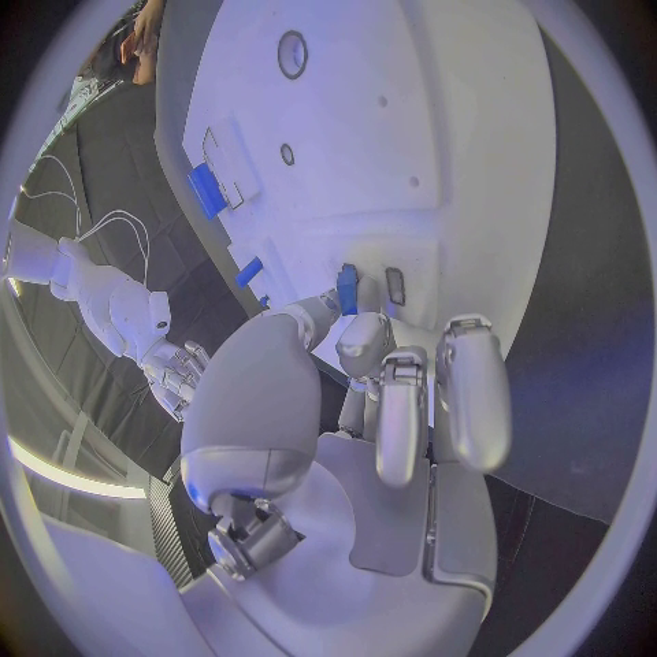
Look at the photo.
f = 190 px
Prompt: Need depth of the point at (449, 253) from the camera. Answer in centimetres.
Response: approx. 8.2 centimetres

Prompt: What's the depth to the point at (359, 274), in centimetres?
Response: approx. 12.9 centimetres

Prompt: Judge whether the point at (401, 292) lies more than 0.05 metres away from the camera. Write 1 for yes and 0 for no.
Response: 1

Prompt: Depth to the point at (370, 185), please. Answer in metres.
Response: approx. 0.082 metres

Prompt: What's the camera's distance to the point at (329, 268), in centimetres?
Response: approx. 15.2 centimetres

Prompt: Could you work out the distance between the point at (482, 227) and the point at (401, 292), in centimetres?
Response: approx. 5.8 centimetres

